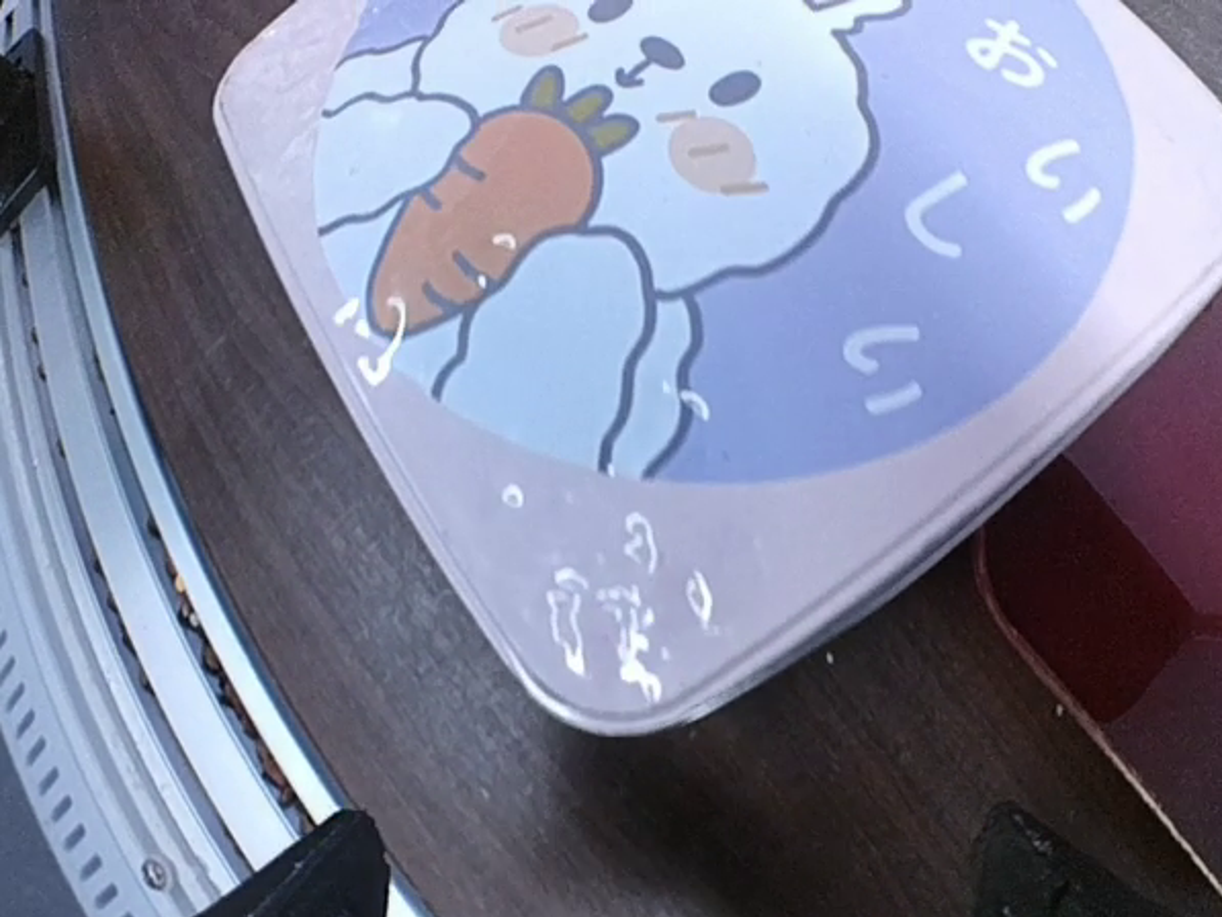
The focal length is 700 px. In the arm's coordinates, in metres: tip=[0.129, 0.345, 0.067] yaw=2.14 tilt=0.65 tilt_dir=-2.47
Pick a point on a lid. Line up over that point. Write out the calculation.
Lid: at (703, 306)
Going straight down, the gripper lands at: (697, 784)
Error right in the picture ≈ 0.006 m
Error up in the picture ≈ 0.083 m
Picture right, in the arm's axes = (cos(yaw), sin(yaw)) = (cos(2.14), sin(2.14)) = (-0.539, 0.842)
Picture up, in the arm's axes = (-sin(yaw), cos(yaw)) = (-0.842, -0.539)
Move = error right · picture right + error up · picture up = 0.006 · (-0.539, 0.842) + 0.083 · (-0.842, -0.539) = (-0.073, -0.040) m
Goal = tip + move = (0.129, 0.345) + (-0.073, -0.040) = (0.056, 0.305) m
Length of the move = √((-0.073)² + (-0.040)²) = 0.083 m
Lined up before moving (within 0.02 m)? 0.083 ≥ 0.02, so no
